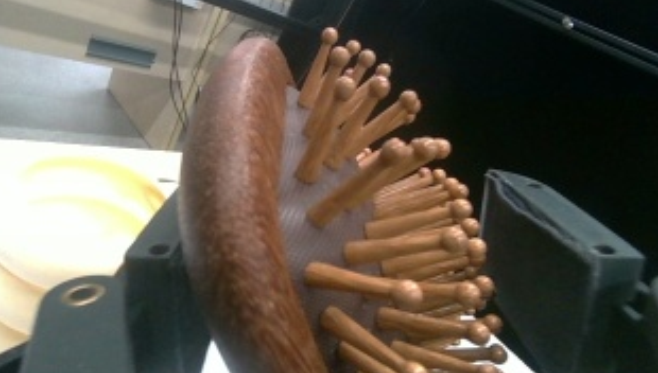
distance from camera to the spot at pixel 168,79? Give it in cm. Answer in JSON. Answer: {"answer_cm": 156.3}
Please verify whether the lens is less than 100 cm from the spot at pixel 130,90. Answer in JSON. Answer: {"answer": false}
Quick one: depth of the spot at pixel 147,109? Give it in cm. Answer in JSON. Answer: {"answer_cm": 175.4}
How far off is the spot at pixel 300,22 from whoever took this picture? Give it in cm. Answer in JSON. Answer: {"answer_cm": 136.4}
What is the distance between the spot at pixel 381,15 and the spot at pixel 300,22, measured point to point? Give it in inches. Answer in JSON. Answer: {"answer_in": 11.5}
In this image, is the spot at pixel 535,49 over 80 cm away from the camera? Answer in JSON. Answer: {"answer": true}
